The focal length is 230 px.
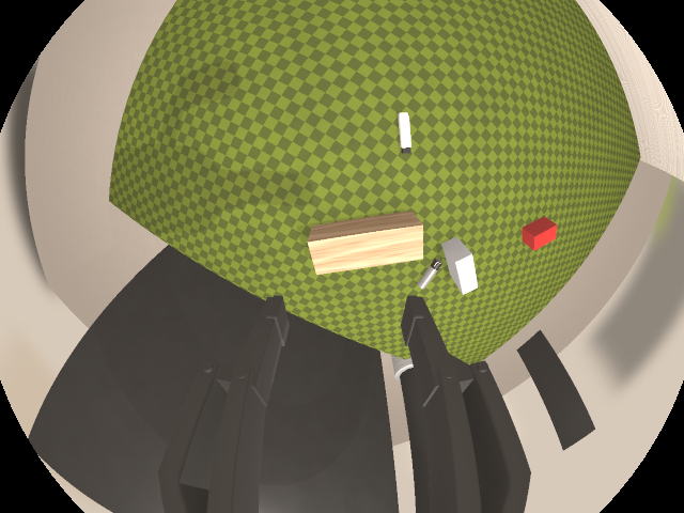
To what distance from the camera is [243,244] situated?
0.996 ft

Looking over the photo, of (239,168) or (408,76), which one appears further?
(239,168)

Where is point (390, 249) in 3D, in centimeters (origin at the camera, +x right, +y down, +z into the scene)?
(5.6, -0.8, 25.6)

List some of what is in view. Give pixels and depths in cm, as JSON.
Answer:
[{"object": "box", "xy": [461, 264], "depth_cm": 26.2}, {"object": "plug", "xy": [404, 133], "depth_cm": 22.1}, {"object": "block", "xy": [366, 242], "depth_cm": 25.1}, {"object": "battery", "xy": [430, 273], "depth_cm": 31.6}]

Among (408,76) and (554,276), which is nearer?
(408,76)

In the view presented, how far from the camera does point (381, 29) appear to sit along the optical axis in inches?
6.33

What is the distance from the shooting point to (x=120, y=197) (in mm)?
250

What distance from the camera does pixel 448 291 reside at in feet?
1.153

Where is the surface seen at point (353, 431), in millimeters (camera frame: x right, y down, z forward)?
(34, 533, 547)

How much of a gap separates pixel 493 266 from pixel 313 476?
63.1 centimetres

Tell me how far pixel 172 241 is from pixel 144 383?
359mm

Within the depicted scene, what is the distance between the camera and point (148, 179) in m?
0.242

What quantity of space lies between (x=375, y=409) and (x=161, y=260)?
2.912 feet

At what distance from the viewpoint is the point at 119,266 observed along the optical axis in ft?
4.615

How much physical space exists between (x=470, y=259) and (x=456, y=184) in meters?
0.099

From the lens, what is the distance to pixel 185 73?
0.564ft

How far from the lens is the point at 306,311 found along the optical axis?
1.215 ft

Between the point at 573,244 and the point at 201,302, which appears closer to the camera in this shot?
the point at 573,244
